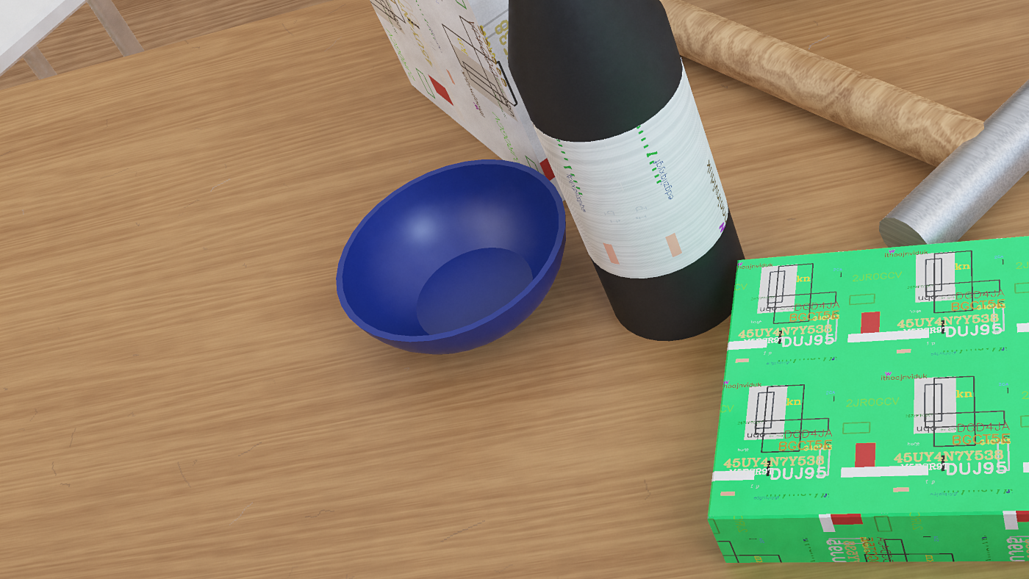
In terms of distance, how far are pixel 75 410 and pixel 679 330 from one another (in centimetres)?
30.0

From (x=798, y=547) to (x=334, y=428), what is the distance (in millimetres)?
219

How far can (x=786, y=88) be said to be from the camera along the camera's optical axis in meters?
0.647

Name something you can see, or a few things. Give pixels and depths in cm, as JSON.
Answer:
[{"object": "bowl", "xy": [454, 257], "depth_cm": 66.6}]

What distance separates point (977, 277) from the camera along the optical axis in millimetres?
525

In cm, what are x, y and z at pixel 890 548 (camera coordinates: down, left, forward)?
(8.8, -12.8, 48.8)

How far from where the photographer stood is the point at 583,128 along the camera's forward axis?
51.1 cm

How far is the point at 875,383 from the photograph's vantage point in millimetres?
509

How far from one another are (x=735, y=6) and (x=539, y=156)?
152 millimetres

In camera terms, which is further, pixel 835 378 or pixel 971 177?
pixel 971 177

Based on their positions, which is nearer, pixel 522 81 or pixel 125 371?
pixel 522 81

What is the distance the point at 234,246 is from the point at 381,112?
0.354ft

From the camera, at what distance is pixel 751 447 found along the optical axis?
508 millimetres

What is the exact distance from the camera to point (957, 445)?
48.1 cm

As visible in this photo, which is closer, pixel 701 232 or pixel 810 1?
pixel 701 232

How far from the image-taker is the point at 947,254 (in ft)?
1.761

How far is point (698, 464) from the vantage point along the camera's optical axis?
54.9 cm

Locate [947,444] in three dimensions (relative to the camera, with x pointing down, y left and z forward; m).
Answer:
(0.052, -0.146, 0.483)
